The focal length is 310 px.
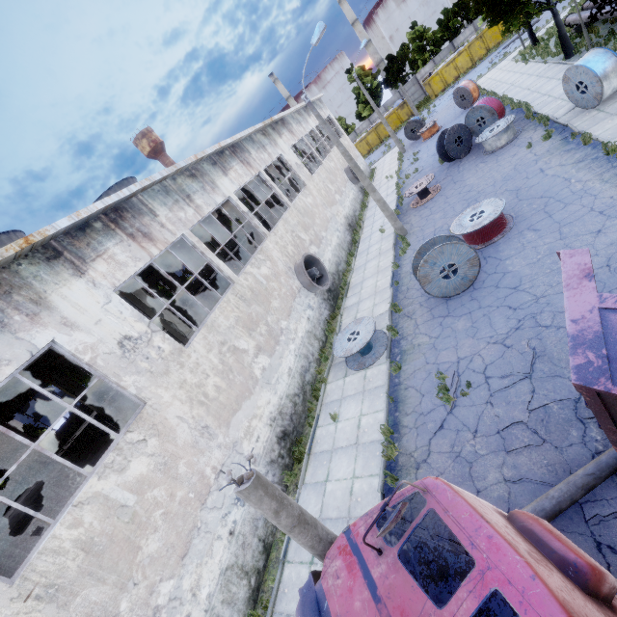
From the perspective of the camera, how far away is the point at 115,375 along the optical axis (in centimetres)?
788

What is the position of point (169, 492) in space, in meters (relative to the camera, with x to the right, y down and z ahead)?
(-3.47, 4.57, 7.68)

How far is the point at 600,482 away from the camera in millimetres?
5160

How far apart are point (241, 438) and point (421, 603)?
7.38 metres

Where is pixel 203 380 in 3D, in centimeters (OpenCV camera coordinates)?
(-327, 224, 963)

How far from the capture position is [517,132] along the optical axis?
1714cm

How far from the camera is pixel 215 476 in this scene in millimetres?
8656

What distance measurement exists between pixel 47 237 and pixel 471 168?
2022 centimetres

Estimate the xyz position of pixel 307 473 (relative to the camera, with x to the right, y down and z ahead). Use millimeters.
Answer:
(-47, 5401, 10078)

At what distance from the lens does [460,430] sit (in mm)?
7598

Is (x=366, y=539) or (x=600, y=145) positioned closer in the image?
(x=366, y=539)

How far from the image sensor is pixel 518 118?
18.6 metres

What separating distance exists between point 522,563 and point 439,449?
16.5 feet

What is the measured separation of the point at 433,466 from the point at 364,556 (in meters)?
4.16

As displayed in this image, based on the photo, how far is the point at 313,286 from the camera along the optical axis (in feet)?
52.0

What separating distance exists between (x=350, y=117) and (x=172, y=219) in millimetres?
82372

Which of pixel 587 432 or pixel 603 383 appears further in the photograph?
pixel 587 432

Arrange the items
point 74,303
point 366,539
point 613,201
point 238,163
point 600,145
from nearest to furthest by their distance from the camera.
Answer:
1. point 366,539
2. point 74,303
3. point 613,201
4. point 600,145
5. point 238,163

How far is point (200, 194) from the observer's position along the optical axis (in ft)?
43.0

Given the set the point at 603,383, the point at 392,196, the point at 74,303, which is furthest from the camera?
the point at 392,196

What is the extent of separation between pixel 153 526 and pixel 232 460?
2.52 meters

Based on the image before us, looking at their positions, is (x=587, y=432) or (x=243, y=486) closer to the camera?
(x=243, y=486)

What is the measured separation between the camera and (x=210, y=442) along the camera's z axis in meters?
8.97
